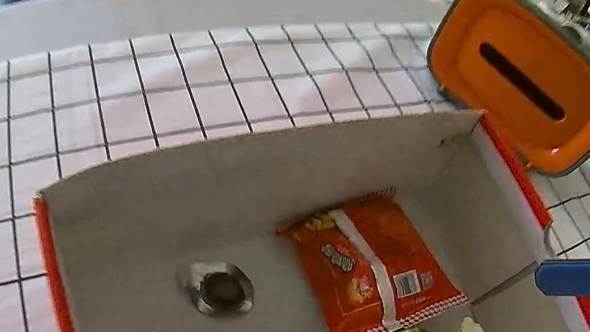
Sweeping your eyes across from the right edge, would the orange tissue box located at (x=531, y=98) be seen before or after the midpoint?
Answer:
before
If I push the orange tissue box located at (x=531, y=98) from its right side, will it move toward the centre or away from the centre of the photo?
Answer:
toward the centre
If crop_x is updated from the red snack packet located at (x=369, y=273)'s center x to the small silver-foil snack located at (x=220, y=288)'s center x, does the crop move toward the left or right?
Answer:
left
